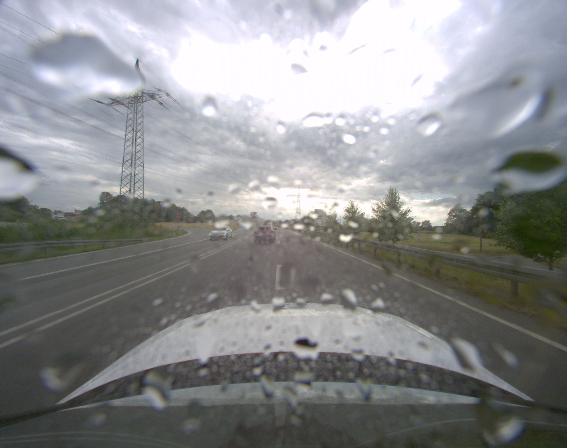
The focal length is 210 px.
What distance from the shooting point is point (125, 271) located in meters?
7.39

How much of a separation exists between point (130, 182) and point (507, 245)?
48076mm

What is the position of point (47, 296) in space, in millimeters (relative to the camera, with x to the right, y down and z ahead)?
(-5486, 1659, 4850)

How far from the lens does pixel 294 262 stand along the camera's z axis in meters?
8.63

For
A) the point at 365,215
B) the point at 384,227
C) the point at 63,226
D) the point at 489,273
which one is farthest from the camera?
the point at 365,215

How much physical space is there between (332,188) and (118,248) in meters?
23.7

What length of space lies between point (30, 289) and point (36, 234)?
20.4 metres

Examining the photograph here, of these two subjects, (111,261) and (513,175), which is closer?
(111,261)

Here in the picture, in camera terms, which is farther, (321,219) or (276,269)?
(321,219)

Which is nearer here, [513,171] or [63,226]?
[63,226]

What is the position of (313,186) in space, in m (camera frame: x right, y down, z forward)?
(3.55, -4.95, 29.17)

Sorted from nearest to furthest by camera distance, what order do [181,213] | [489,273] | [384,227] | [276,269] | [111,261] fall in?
[489,273], [276,269], [111,261], [384,227], [181,213]

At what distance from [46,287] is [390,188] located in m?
19.8

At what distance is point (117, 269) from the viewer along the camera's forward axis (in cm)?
757

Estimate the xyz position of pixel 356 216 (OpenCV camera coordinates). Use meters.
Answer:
(9.15, -0.78, 28.12)

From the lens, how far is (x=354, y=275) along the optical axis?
20.8ft

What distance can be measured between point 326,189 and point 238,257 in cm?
2140

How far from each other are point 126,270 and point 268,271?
512 cm

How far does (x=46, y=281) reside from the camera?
19.6ft

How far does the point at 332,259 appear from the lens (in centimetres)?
906

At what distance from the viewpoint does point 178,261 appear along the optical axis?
30.6ft

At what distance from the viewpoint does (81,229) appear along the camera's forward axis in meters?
22.8

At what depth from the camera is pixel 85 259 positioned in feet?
33.1
